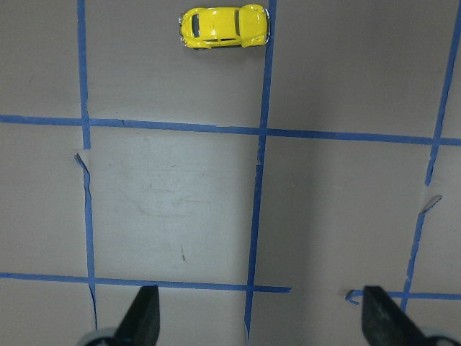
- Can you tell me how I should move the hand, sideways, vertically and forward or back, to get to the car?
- Left 1.4 inches, up 8.1 inches, forward 10.5 inches.
